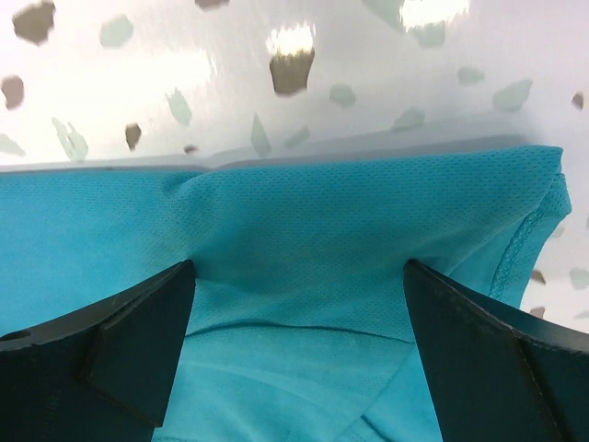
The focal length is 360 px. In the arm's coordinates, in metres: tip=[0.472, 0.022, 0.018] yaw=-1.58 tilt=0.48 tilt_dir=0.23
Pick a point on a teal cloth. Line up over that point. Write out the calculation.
Teal cloth: at (299, 354)
Where the gripper would land: (298, 270)
Gap right in the image ≈ 0.000 m
Gap up in the image ≈ -0.042 m
Image right, in the arm's axes = (cos(yaw), sin(yaw)) = (cos(-1.58), sin(-1.58)) = (-0.009, -1.000)
Image up, in the arm's axes = (-sin(yaw), cos(yaw)) = (1.000, -0.009)
Move = gap right × image right + gap up × image up = 0.000 × (-0.009, -1.000) + (-0.042) × (1.000, -0.009) = (-0.042, 0.000) m
Goal = tip + move = (0.472, 0.022) + (-0.042, 0.000) = (0.430, 0.022) m
Distance to move = √((-0.042)² + 0.000²) = 0.042 m
Lined up before moving (within 0.02 m)? 0.042 ≥ 0.02, so no
